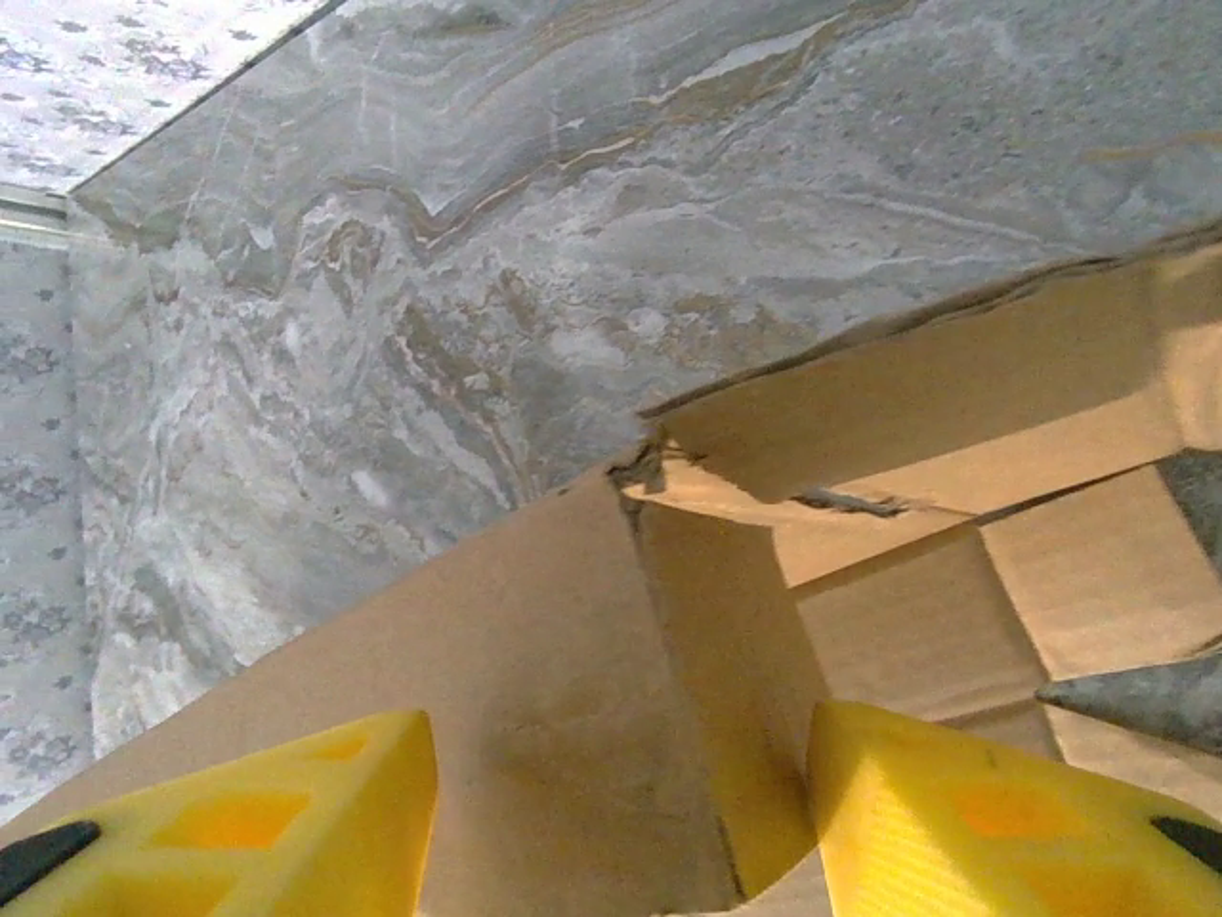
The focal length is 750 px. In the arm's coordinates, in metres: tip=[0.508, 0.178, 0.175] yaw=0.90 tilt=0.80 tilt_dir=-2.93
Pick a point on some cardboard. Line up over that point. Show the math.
Cardboard: pixel (659, 600)
Where the gripper would land: (622, 741)
Gap right in the picture ≈ 0.004 m
Gap up in the picture ≈ 0.018 m
Picture right, in the arm's axes = (cos(yaw), sin(yaw)) = (cos(0.90), sin(0.90)) = (0.622, 0.783)
Picture up, in the arm's axes = (-sin(yaw), cos(yaw)) = (-0.783, 0.622)
Move = gap right × picture right + gap up × picture up = 0.004 × (0.622, 0.783) + 0.018 × (-0.783, 0.622) = (-0.012, 0.014) m
Goal = tip + move = (0.508, 0.178) + (-0.012, 0.014) = (0.496, 0.192) m
Distance to move = √((-0.012)² + 0.014²) = 0.018 m
Lined up already (within 0.02 m)? 0.018 < 0.02, so yes
